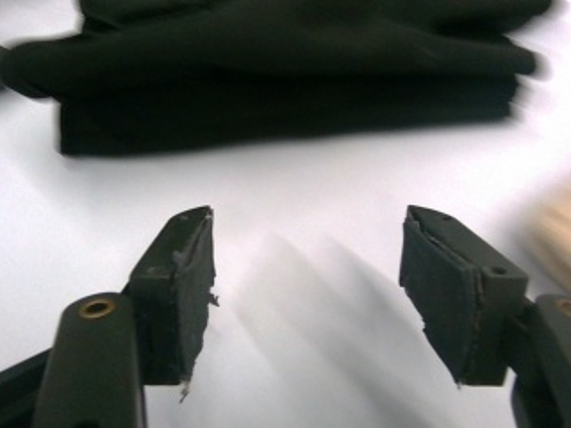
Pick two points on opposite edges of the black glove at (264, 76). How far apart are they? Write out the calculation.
True span: about 19.0 cm
Opposite edges: (4, 76), (514, 76)
Span in the image = 514 - 4 = 510 px
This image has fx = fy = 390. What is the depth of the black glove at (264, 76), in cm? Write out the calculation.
Depth = focal length * true span / span in the image = 390 * 19.0 / 510 = 14.5 cm
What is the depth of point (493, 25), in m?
0.168
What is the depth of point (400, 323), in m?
0.113
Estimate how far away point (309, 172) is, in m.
0.142
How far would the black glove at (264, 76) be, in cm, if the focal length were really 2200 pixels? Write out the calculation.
Depth = focal length * true span / span in the image = 2200 * 19.0 / 510 = 82.0 cm
